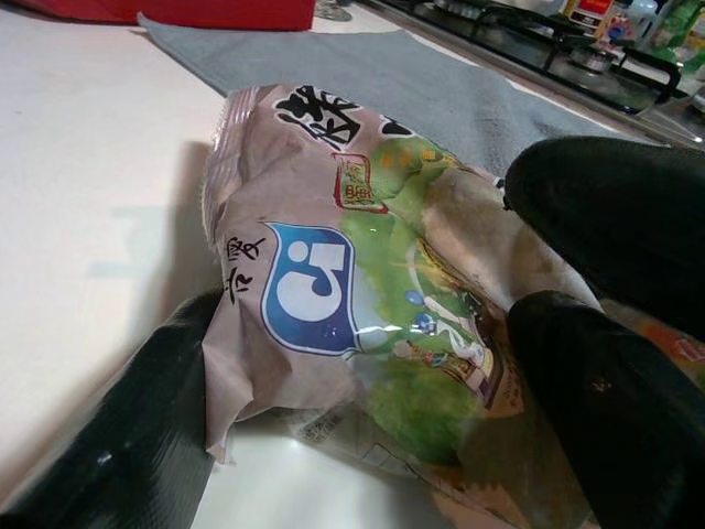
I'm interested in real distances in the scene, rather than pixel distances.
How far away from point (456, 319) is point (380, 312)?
18mm

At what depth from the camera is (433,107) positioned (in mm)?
294

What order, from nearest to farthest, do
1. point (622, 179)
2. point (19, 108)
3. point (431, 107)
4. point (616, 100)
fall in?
point (622, 179), point (19, 108), point (431, 107), point (616, 100)

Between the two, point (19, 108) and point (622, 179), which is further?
point (19, 108)

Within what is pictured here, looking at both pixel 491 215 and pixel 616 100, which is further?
pixel 616 100

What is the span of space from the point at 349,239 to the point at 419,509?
5.8 centimetres

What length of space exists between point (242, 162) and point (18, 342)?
65 millimetres

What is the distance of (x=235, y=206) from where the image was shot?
9.7 cm

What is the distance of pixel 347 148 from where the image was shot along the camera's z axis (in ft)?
0.396

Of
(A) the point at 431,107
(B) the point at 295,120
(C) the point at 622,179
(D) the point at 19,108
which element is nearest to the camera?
(C) the point at 622,179

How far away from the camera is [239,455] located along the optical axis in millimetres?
91

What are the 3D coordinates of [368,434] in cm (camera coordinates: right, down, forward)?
(0.3, 3.2, 8.5)

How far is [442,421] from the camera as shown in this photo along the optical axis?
0.080m

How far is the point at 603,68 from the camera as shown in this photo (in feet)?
1.637

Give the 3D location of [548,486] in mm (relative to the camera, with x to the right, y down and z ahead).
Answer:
(35, 40, 80)

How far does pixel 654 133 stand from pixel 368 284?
0.419m

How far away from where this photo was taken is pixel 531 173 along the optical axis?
3.21 inches

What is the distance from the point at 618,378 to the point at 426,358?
3.0cm

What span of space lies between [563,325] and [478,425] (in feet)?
0.081

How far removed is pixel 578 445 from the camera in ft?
0.243

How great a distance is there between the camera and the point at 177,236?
139 millimetres

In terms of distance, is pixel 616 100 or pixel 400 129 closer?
pixel 400 129

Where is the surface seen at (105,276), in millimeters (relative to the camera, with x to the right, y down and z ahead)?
(-66, 3, 119)
